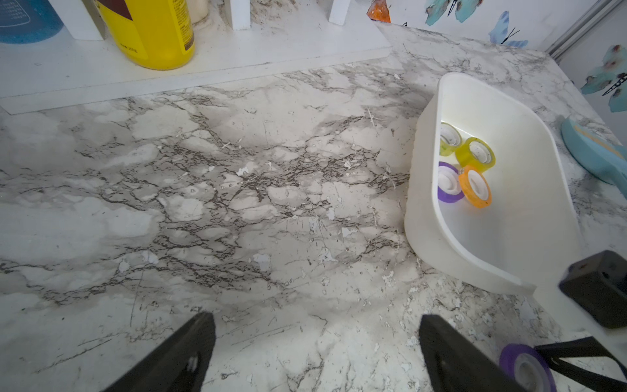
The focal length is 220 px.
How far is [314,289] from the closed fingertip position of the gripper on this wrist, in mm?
103

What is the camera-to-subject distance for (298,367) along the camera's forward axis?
0.17 m

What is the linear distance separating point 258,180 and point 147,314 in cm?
13.2

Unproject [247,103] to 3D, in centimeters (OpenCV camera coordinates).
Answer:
(-8.1, -10.5, 25.7)

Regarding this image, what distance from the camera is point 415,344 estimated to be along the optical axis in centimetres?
19.8

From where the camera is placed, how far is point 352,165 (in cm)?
26.0

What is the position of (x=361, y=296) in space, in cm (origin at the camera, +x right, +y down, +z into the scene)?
(4.2, 8.4, 20.3)

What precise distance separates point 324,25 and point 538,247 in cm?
38.2

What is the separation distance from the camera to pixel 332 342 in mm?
183

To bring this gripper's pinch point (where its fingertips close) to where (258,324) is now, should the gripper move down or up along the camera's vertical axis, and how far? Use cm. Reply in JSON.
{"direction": "down", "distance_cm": 4.2}

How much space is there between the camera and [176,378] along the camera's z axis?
0.236 feet

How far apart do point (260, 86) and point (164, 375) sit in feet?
0.91

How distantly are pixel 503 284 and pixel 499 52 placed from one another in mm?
537

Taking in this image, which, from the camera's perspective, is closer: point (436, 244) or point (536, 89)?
point (436, 244)

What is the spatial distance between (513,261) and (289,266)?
9.81 inches

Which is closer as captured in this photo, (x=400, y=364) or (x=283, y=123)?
(x=400, y=364)

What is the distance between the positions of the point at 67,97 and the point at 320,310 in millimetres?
292

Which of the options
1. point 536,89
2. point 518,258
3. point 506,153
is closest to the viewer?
point 518,258

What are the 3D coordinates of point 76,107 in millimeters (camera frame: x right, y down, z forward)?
(-227, -82, 208)

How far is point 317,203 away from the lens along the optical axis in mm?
229

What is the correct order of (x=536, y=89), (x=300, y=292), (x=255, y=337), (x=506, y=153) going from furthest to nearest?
(x=536, y=89), (x=506, y=153), (x=300, y=292), (x=255, y=337)

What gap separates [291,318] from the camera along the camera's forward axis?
0.18 metres

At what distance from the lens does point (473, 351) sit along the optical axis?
0.234 ft

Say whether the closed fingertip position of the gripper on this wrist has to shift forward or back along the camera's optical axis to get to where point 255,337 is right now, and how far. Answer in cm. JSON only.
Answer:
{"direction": "forward", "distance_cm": 7.7}

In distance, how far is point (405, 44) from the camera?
398 millimetres

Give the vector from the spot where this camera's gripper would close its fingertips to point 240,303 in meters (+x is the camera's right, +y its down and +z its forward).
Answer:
(-0.062, 0.028, 0.083)

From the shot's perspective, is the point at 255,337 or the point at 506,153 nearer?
the point at 255,337
